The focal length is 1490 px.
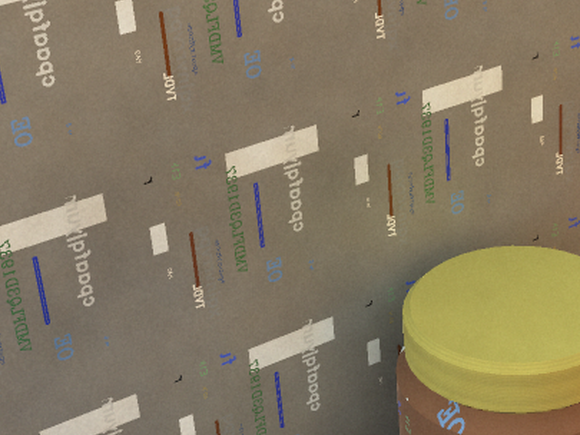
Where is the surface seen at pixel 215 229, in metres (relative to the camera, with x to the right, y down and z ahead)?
(-0.018, 0.003, 0.357)

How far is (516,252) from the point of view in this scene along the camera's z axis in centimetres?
38.9

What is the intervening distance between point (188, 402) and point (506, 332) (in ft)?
0.266

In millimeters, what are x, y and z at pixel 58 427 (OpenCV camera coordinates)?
(-54, 49, 357)

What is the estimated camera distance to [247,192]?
0.357 m

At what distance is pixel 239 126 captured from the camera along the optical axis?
1.143ft

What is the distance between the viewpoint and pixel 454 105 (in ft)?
1.241

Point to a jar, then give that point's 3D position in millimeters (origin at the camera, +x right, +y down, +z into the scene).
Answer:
[522,415], at (55, 48, 354)

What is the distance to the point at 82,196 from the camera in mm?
335

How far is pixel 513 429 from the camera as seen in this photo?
353 mm

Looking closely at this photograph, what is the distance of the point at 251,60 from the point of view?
343 millimetres

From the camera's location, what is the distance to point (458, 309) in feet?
1.207
